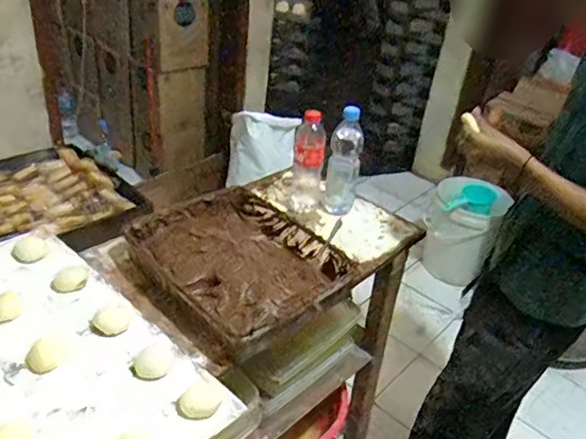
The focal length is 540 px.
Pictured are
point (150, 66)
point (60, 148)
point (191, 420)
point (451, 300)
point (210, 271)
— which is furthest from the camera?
point (150, 66)

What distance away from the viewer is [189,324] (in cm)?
90.7

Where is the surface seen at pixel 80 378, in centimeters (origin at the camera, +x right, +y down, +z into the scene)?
(-30.6, 22.9, 78.4)

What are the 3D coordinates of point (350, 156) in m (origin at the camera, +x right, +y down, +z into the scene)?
(0.125, -0.136, 1.174)

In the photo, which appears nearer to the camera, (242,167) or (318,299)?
(318,299)

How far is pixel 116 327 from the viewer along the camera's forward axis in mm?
870

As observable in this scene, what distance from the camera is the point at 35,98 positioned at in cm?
187.3

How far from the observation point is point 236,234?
111.5 cm

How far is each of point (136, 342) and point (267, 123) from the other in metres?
1.857

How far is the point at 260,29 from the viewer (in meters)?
2.613

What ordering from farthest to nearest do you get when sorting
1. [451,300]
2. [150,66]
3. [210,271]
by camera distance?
[150,66]
[451,300]
[210,271]

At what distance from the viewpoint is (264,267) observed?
100.4 cm

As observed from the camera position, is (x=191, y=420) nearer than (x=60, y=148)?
Yes

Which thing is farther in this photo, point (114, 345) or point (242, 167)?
point (242, 167)

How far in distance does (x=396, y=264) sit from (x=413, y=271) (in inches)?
56.28

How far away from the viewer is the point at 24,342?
2.717 feet

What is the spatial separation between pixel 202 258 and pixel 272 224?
18.8cm

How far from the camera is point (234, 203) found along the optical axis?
119.9 cm

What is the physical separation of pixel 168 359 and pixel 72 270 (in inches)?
10.88

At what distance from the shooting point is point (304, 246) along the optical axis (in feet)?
3.571

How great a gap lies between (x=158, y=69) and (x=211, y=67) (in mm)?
280

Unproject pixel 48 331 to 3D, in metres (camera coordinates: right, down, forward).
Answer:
(-0.382, 0.174, 0.849)

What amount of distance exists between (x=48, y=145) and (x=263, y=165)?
98.7 cm
